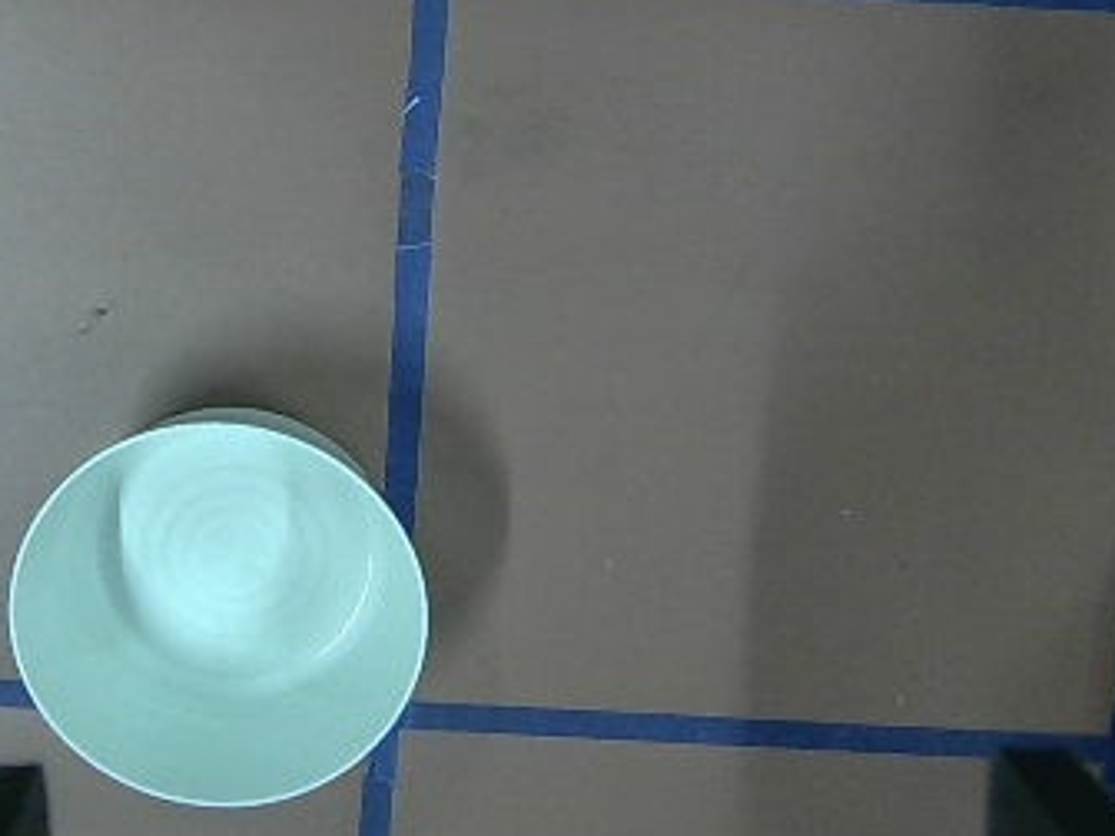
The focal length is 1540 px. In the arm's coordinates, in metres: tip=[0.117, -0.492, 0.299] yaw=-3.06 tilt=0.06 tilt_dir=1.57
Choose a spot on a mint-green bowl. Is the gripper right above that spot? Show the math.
Mint-green bowl: at (214, 608)
Spot straight below the gripper: (447, 258)
Gap right in the image: about -0.077 m
Gap up in the image: about -0.113 m
Image right, in the arm's axes = (cos(yaw), sin(yaw)) = (cos(-3.06), sin(-3.06)) = (-0.997, -0.082)
Image up, in the arm's axes = (-sin(yaw), cos(yaw)) = (0.082, -0.997)
Move = gap right * image right + gap up * image up = -0.077 * (-0.997, -0.082) + (-0.113) * (0.082, -0.997) = (0.068, 0.119) m
New position = tip + move = (0.117, -0.492) + (0.068, 0.119) = (0.185, -0.373) m
Length of the move = sqrt(0.068^2 + 0.119^2) = 0.137 m
Lined up (within 0.02 m)? 0.137 >= 0.02, so no
